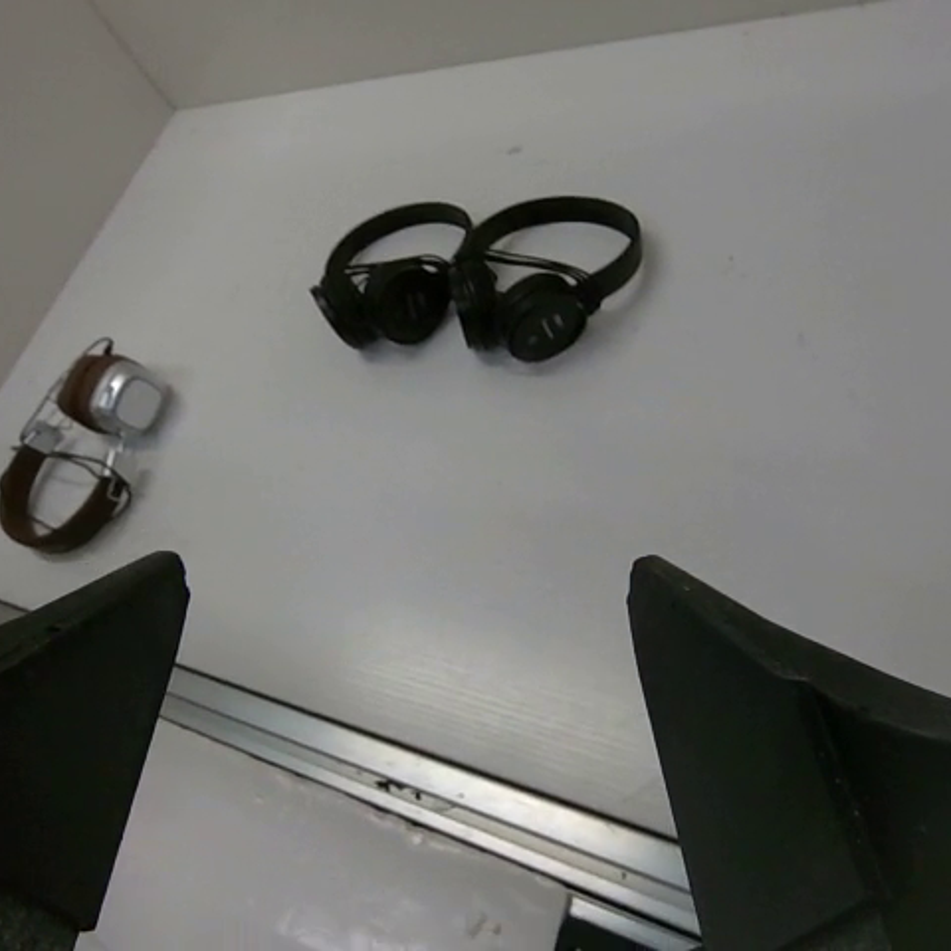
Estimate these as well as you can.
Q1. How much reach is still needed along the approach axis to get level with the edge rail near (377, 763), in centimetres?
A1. 10.2

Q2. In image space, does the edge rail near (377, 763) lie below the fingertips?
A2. yes

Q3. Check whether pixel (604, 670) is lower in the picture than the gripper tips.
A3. yes

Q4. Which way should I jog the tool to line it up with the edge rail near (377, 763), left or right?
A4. left

